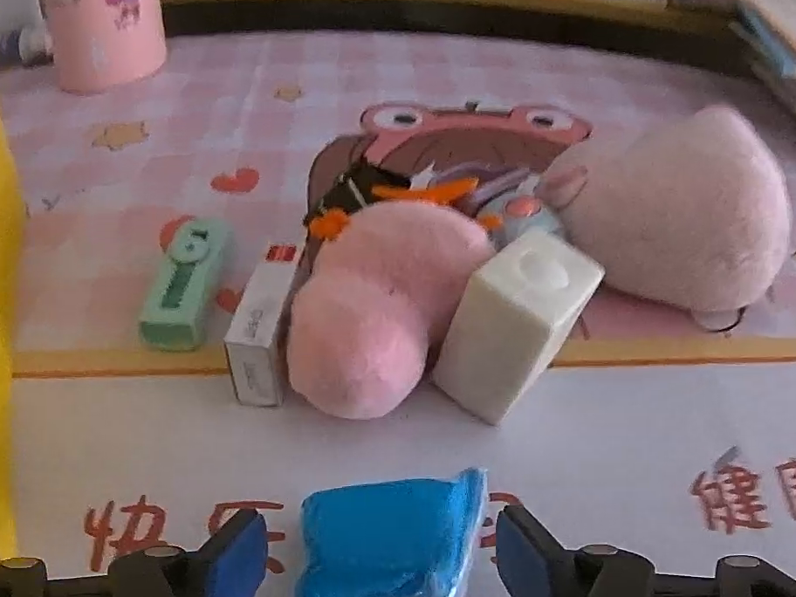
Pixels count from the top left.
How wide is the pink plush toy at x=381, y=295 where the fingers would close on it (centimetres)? The pink plush toy at x=381, y=295: about 4.7 cm.
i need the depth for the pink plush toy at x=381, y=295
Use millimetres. 195 mm.
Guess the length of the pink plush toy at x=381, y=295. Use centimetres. I'd put the pink plush toy at x=381, y=295 at 7.5 cm.
